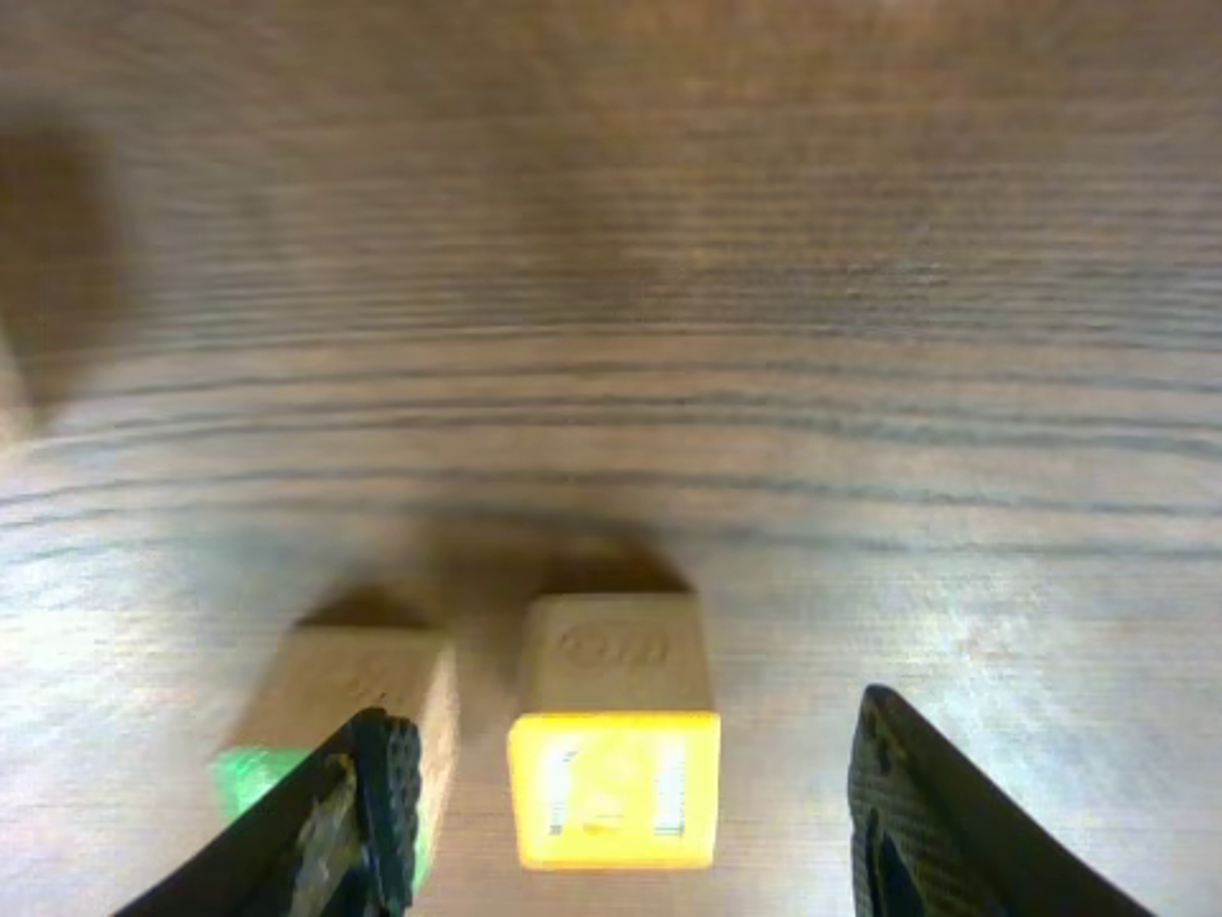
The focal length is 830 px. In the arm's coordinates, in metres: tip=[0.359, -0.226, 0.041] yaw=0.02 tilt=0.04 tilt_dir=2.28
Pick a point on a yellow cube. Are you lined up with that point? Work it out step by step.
Yellow cube: at (617, 729)
Going straight down, the gripper lands at: (607, 525)
Gap right in the picture ≈ 0.003 m
Gap up in the picture ≈ -0.018 m
Picture right, in the arm's axes = (cos(yaw), sin(yaw)) = (cos(0.02), sin(0.02)) = (1.000, 0.020)
Picture up, in the arm's axes = (-sin(yaw), cos(yaw)) = (-0.020, 1.000)
Move = gap right × picture right + gap up × picture up = 0.003 × (1.000, 0.020) + (-0.018) × (-0.020, 1.000) = (0.003, -0.018) m
Goal = tip + move = (0.359, -0.226) + (0.003, -0.018) = (0.362, -0.244) m
Distance to move = √(0.003² + (-0.018)²) = 0.018 m
Lined up (within 0.02 m)? 0.018 < 0.02, so yes
